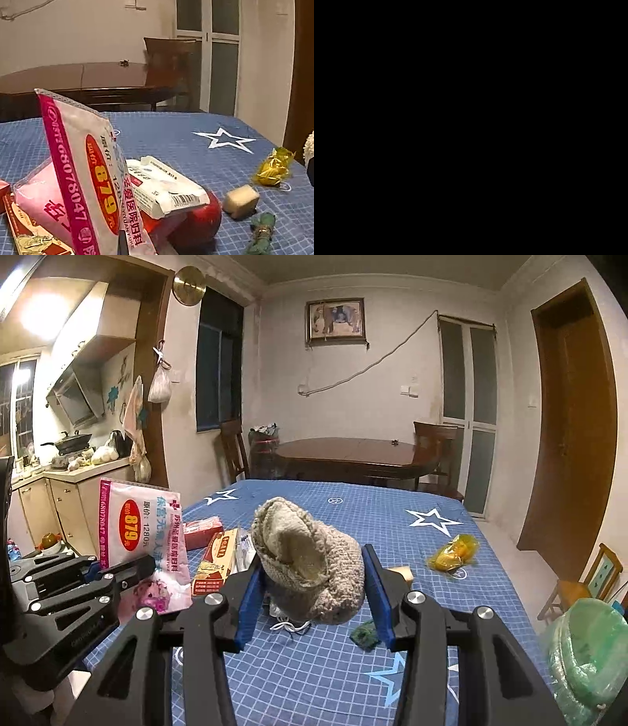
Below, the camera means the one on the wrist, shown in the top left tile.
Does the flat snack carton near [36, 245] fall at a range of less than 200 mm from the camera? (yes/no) No.
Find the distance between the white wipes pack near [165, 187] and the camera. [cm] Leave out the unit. 26.2
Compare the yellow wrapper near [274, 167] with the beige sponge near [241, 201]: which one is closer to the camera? beige sponge
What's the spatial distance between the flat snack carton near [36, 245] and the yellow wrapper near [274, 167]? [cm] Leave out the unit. 39.2
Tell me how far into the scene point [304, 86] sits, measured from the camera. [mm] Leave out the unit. 2014
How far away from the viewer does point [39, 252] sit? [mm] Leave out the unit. 257
